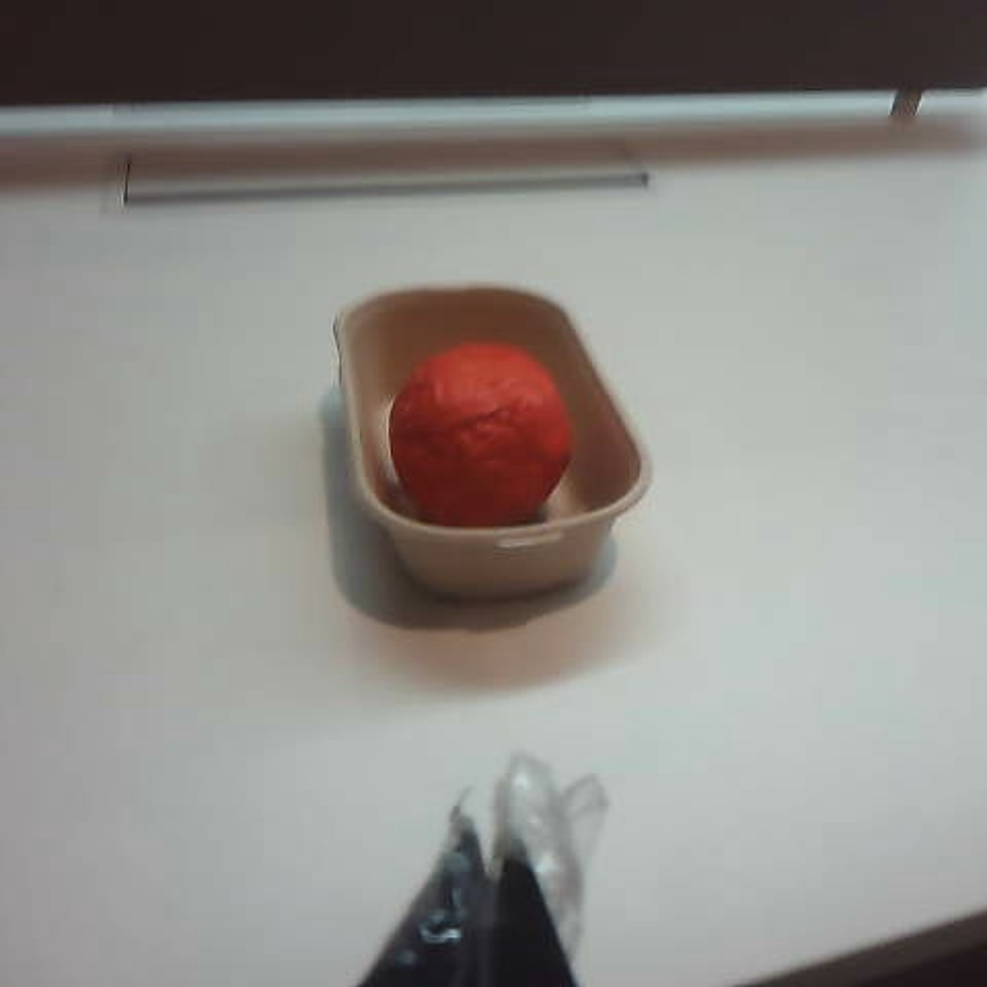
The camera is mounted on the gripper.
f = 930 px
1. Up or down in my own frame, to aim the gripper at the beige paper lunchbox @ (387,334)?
down
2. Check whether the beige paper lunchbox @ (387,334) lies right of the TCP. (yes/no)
no
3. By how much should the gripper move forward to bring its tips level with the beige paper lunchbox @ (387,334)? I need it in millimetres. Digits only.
373
